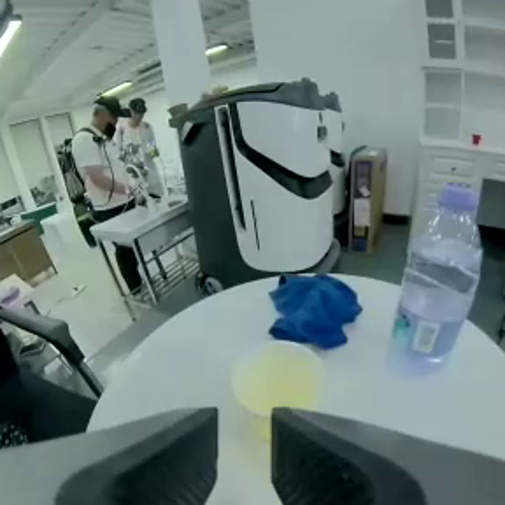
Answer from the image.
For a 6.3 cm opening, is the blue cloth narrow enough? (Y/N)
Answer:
N
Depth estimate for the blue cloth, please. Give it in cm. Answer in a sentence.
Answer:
I'd estimate 30.6 cm.
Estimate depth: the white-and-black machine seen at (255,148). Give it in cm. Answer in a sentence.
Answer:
I'd estimate 99.0 cm.
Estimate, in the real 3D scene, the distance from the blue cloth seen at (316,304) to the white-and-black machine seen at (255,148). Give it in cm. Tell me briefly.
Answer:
Somewhere around 87.6 cm.
